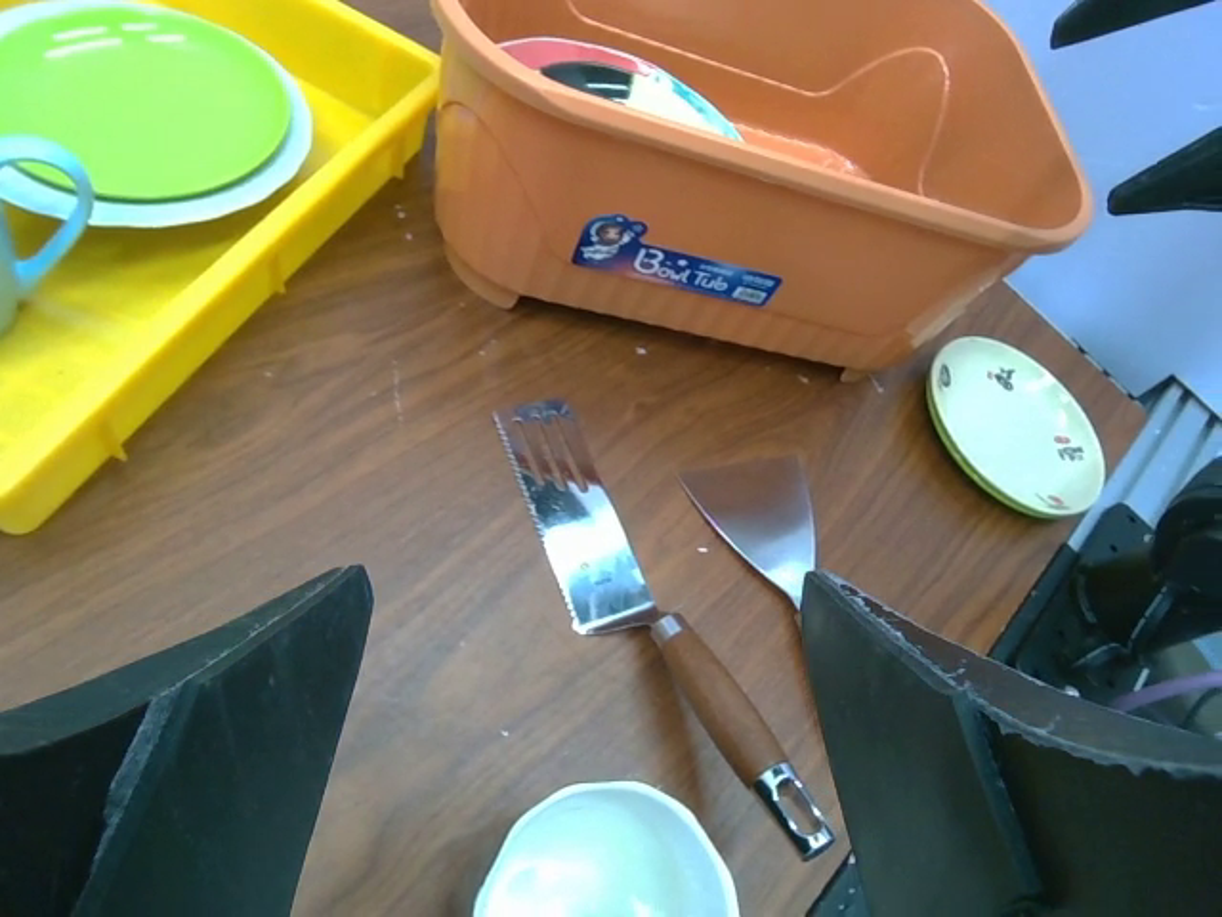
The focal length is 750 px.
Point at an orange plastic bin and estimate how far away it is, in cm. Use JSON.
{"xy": [829, 266], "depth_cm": 41.2}
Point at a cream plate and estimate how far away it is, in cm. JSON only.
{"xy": [1020, 434], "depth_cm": 55.5}
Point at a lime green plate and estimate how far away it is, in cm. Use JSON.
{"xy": [163, 100], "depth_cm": 41.2}
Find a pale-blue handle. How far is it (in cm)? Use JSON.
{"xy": [52, 247], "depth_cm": 34.6}
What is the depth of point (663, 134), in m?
0.332
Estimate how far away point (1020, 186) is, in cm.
47.7
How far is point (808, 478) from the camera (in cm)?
47.9
